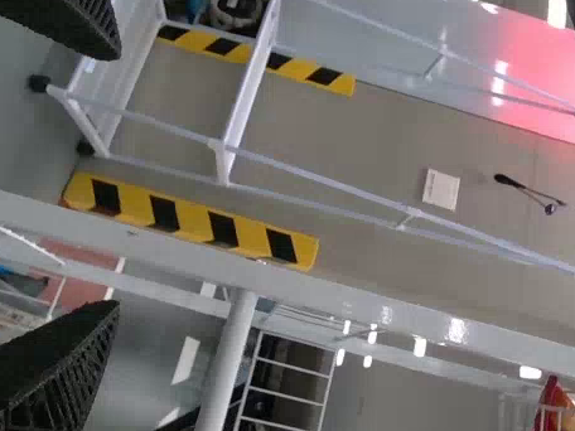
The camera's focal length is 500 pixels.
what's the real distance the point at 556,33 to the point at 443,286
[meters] Approximately 1.19 m.
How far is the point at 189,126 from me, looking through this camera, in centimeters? Approximately 165 cm.
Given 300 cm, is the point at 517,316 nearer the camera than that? Yep.
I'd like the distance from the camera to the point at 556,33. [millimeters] Approximately 1907 mm.
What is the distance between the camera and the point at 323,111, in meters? Approximately 1.70 m.
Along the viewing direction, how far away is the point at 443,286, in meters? Approximately 1.56 m.
